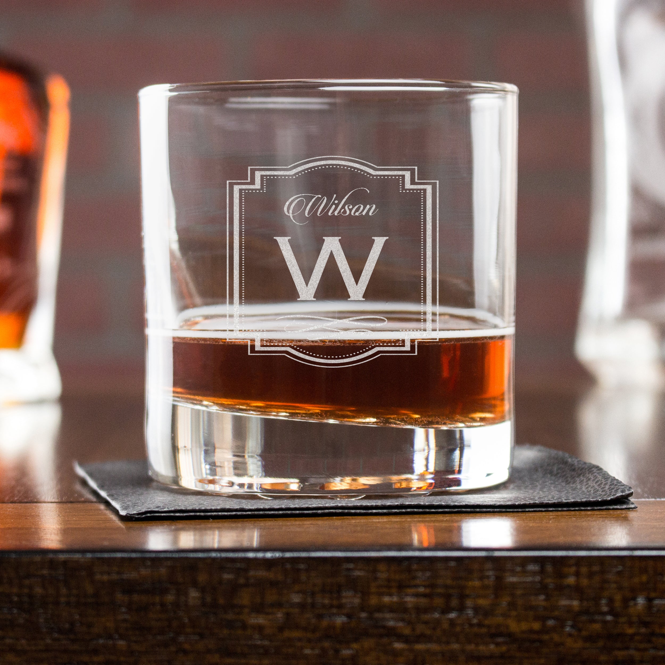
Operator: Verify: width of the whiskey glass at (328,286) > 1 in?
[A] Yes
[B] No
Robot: A
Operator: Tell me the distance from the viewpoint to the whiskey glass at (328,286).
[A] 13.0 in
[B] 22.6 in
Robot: A
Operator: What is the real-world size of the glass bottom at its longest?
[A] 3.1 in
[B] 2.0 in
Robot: A
